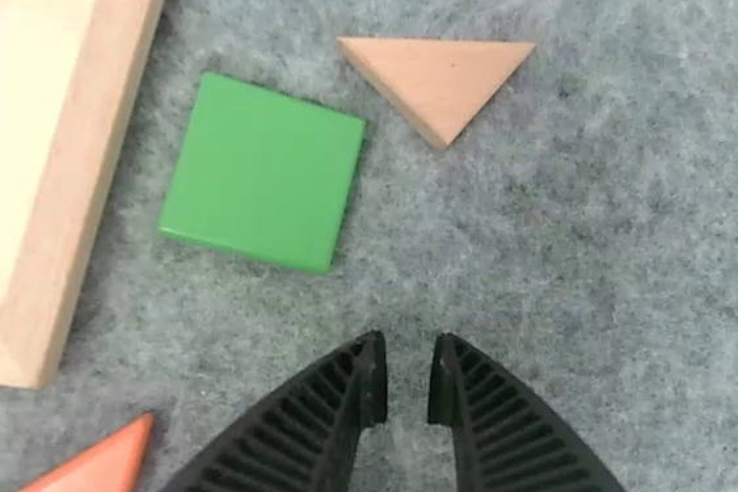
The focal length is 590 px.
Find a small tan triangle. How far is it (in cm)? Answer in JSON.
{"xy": [439, 80], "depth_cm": 13.3}
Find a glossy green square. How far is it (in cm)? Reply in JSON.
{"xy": [264, 172], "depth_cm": 12.0}
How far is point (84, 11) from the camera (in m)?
0.119
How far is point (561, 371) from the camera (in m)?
0.144
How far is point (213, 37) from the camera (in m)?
0.128
